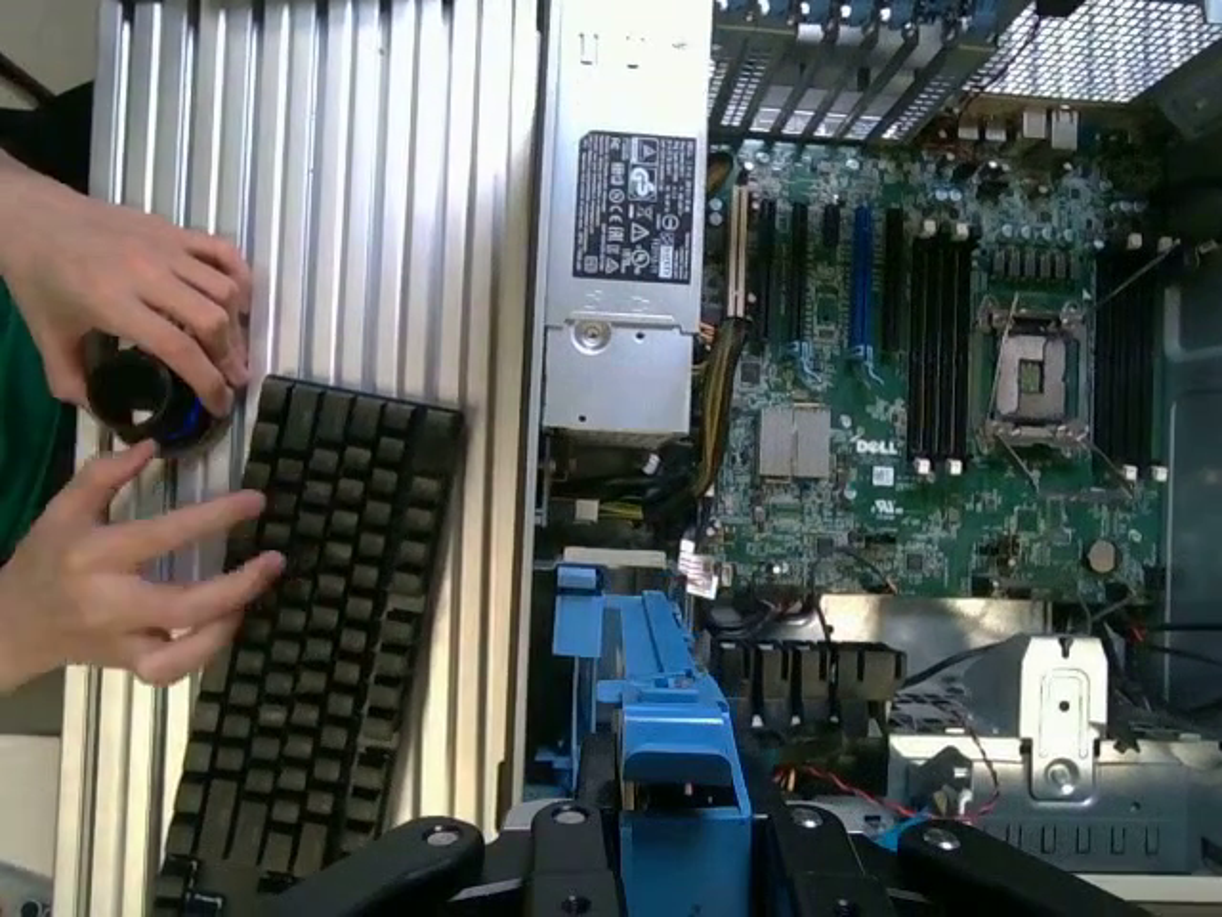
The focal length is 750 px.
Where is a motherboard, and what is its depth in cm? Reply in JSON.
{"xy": [944, 421], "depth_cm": 47.9}
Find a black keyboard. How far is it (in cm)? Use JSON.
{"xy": [294, 721], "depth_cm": 44.2}
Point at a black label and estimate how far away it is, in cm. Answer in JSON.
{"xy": [634, 180], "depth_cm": 32.5}
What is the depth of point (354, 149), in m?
0.489
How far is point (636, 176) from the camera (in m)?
0.325
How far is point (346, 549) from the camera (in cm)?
44.6
